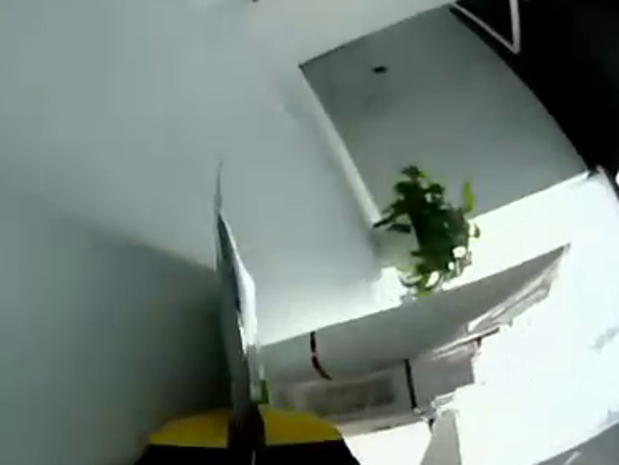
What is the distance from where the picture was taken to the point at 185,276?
16.0cm

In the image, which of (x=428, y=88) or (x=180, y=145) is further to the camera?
(x=428, y=88)

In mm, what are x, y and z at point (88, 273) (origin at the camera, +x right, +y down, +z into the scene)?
(-78, 14, 106)

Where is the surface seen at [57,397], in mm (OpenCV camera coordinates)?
(-73, 50, 76)

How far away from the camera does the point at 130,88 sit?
17.0 centimetres

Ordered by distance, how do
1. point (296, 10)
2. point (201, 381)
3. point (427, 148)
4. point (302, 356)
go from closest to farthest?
point (201, 381), point (302, 356), point (296, 10), point (427, 148)

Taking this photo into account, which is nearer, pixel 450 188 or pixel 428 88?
pixel 450 188

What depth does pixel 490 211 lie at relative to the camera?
2.439 metres

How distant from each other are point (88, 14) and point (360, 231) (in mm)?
745

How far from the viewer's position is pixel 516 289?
0.525ft

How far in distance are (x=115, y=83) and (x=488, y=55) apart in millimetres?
3772

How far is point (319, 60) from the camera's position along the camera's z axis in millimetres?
3470

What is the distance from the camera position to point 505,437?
1.772 meters

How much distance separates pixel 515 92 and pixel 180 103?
11.170 feet

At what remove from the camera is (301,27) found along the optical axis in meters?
2.534

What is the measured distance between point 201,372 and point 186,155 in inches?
5.14

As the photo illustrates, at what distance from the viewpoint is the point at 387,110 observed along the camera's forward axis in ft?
10.009

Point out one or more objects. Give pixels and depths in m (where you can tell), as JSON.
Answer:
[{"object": "white table", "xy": [0, 215], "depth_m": 0.077}, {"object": "white counter", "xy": [430, 331], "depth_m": 0.175}, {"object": "potted green plant", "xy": [427, 230], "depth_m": 0.952}, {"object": "thin flat packet", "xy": [234, 313]}]
